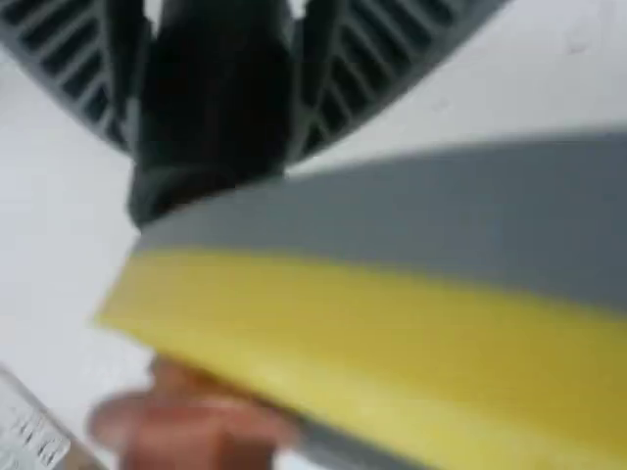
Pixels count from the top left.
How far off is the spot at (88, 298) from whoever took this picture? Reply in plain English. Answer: The spot at (88, 298) appears at a camera distance of 10.3 inches.
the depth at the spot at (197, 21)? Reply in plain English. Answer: The z-distance from the camera to the spot at (197, 21) is 3.3 inches.
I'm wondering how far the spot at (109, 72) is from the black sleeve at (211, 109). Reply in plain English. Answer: The straight-line distance between the black sleeve at (211, 109) and the spot at (109, 72) is 0.8 inches.
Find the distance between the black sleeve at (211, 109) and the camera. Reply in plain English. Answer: From the lens, the black sleeve at (211, 109) is about 3.1 inches away.
